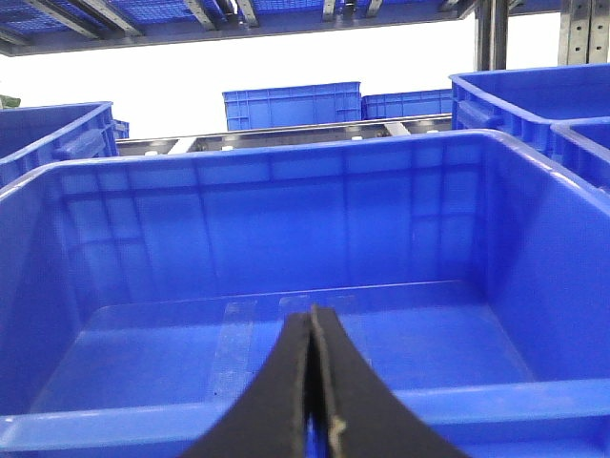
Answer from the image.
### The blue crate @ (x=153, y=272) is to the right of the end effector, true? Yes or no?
No

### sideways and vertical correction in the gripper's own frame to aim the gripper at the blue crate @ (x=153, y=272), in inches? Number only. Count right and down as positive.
[-6.2, 6.0]

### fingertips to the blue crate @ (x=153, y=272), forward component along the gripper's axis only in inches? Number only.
13.2

